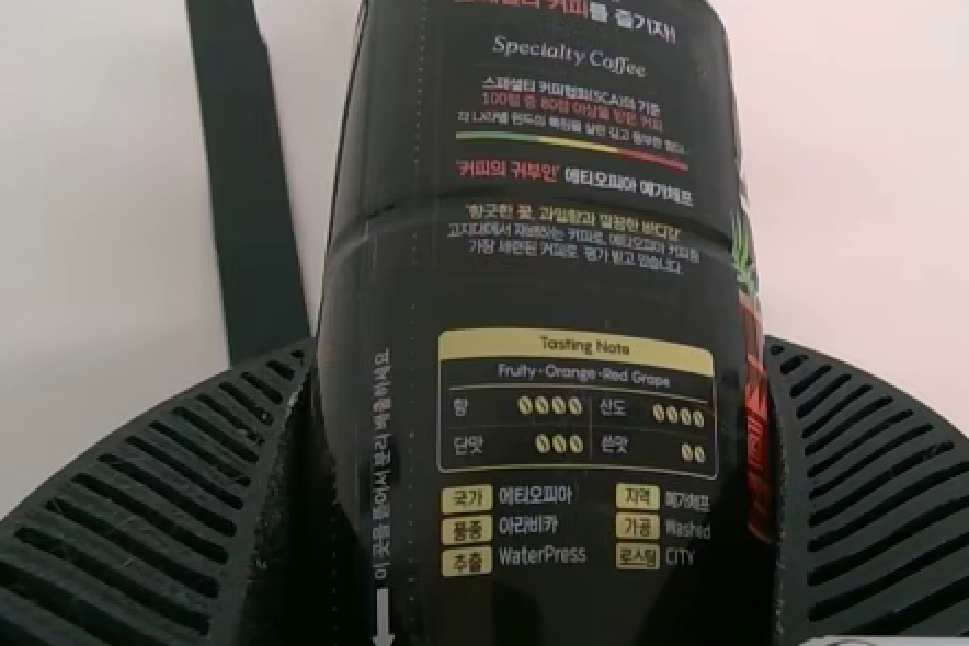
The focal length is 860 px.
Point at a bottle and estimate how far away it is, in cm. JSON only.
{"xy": [533, 563], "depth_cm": 8.6}
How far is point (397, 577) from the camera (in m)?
0.09
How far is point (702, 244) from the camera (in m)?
0.10
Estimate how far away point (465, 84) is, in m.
0.10
